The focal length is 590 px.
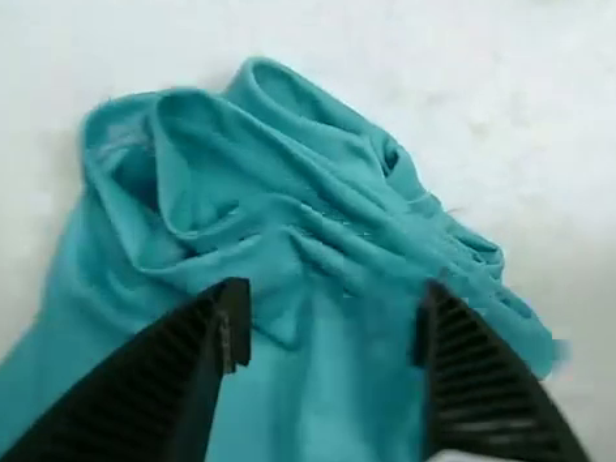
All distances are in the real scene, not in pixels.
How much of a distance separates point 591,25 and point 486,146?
49mm

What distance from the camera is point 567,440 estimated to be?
90 mm

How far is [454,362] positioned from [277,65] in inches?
4.40

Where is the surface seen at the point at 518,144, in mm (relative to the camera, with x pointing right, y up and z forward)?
(69, 29, 197)

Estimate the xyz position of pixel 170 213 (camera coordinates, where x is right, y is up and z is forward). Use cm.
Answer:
(-4.3, 0.5, 18.1)

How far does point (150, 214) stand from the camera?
0.620 feet

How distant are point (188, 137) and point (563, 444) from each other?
0.440 feet

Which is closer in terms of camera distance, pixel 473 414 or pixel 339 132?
pixel 473 414

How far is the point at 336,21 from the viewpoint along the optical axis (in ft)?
0.642

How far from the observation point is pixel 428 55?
0.640 feet

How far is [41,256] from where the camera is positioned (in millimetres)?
217

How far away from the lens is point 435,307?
4.84 inches

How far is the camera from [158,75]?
8.01 inches

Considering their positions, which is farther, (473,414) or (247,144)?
(247,144)

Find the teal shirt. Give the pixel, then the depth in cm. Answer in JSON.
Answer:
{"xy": [256, 189], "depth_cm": 18.4}

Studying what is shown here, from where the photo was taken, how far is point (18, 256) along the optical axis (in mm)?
218

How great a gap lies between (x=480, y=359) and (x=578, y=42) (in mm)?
130
